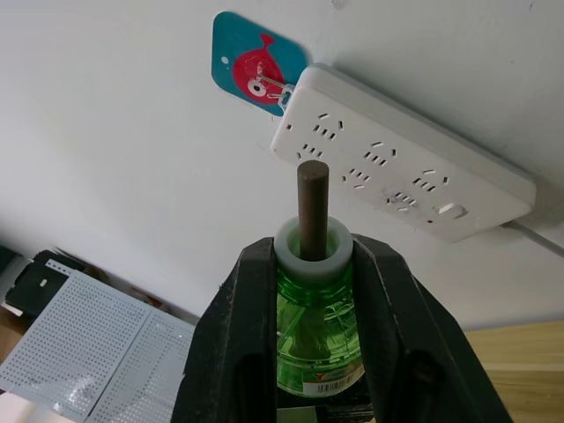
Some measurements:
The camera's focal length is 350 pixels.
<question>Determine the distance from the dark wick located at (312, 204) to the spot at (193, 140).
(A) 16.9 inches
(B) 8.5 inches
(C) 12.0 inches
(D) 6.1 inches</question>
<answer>(C) 12.0 inches</answer>
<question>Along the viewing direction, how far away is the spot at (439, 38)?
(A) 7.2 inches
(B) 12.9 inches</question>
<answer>(A) 7.2 inches</answer>
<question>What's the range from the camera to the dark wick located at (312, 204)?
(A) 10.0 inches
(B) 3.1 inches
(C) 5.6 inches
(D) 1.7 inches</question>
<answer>(B) 3.1 inches</answer>
